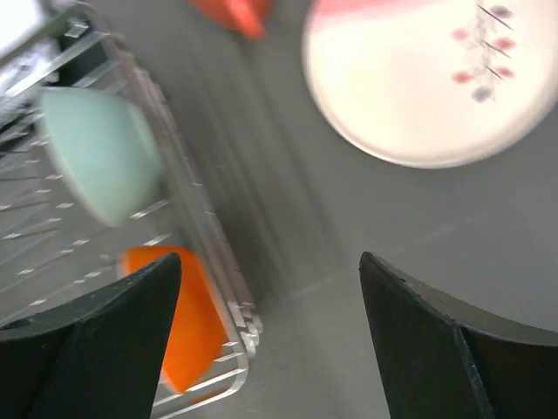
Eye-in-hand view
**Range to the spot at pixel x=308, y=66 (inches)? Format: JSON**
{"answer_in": 12.3}

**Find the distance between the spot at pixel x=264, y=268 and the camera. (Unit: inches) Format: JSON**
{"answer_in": 13.1}

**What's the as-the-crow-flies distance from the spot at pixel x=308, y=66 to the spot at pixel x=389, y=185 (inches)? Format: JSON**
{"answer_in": 5.2}

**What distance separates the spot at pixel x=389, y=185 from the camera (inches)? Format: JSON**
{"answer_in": 12.0}

